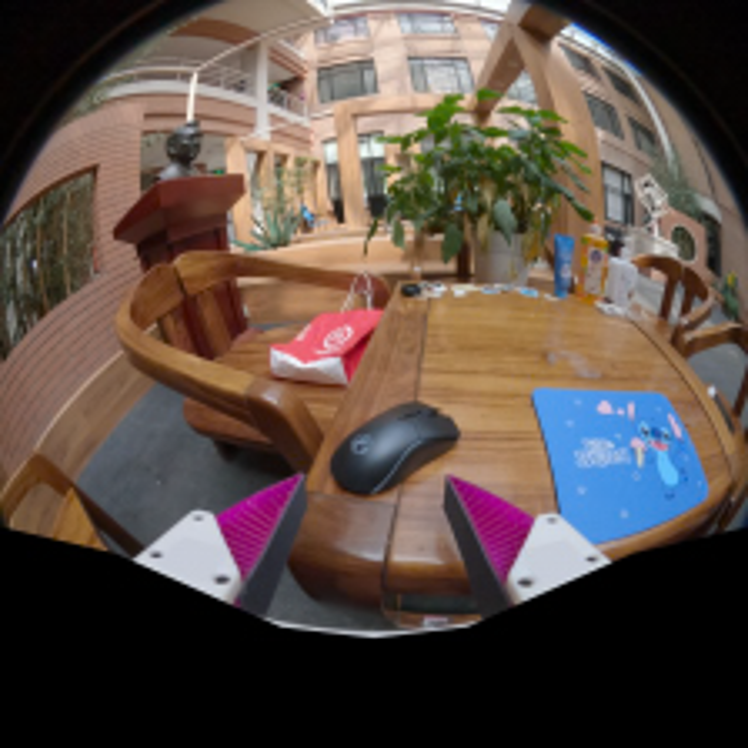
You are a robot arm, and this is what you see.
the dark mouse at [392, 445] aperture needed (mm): 58
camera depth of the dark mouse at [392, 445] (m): 0.23
